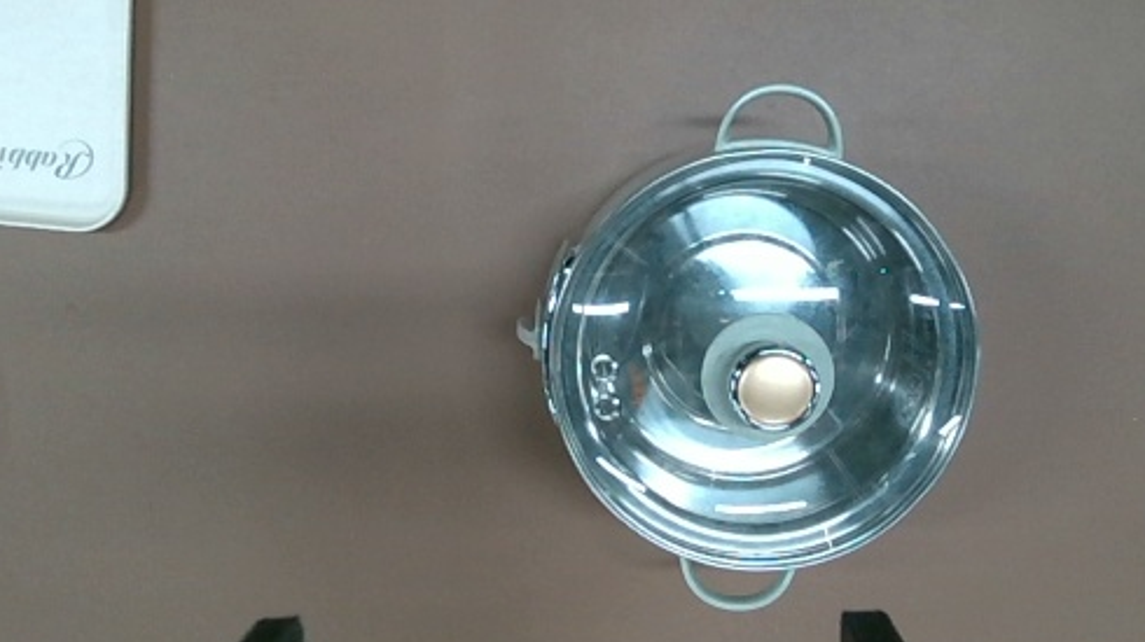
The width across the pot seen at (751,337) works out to 23.7 centimeters.
